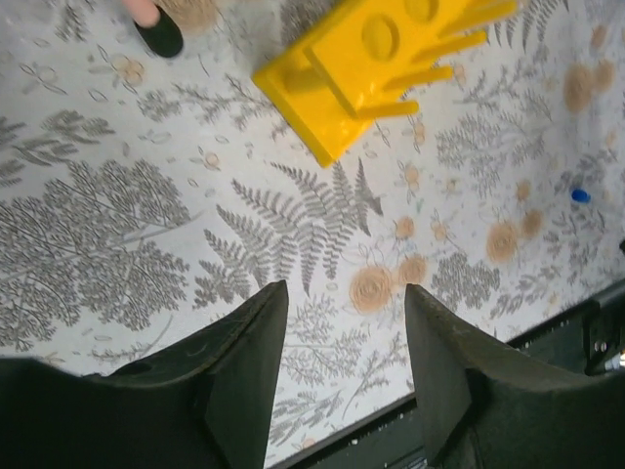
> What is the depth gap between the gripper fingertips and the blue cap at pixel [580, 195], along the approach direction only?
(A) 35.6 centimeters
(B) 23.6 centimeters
(B) 23.6 centimeters
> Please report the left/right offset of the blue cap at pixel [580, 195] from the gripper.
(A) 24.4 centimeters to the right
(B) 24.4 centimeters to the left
(A) 24.4 centimeters to the right
